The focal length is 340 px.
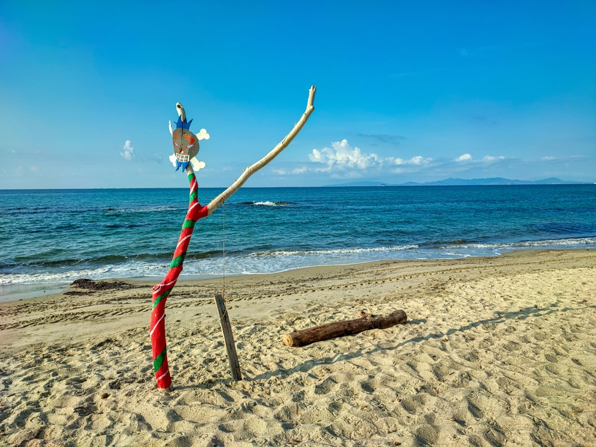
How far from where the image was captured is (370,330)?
6.23 m

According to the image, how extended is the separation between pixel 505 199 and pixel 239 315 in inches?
2646

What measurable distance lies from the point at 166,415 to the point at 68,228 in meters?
24.8

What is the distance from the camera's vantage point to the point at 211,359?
17.4 feet

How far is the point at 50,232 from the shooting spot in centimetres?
2188

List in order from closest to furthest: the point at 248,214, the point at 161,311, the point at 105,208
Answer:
the point at 161,311
the point at 248,214
the point at 105,208

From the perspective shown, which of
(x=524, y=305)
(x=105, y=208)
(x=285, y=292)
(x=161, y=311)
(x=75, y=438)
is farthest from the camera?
(x=105, y=208)

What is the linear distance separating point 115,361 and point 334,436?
383 centimetres

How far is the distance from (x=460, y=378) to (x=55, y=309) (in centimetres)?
947

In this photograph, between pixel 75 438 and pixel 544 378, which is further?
pixel 544 378

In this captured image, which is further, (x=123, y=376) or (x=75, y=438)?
(x=123, y=376)

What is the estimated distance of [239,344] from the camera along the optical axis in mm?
5848

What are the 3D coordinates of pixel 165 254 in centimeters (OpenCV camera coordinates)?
(-629, 148, 1608)

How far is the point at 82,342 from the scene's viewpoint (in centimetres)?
635

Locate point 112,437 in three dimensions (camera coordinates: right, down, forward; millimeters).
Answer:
(-1892, 2177, 3455)

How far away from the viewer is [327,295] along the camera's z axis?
934cm

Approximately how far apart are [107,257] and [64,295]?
550cm

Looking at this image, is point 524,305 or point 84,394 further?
point 524,305

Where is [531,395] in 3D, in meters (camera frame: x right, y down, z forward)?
(2.73, 2.01, 3.96)

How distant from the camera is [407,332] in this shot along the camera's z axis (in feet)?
19.8

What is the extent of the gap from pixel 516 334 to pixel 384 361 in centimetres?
258

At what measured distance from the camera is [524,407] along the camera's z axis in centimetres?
372

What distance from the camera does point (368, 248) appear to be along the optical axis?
17.8m
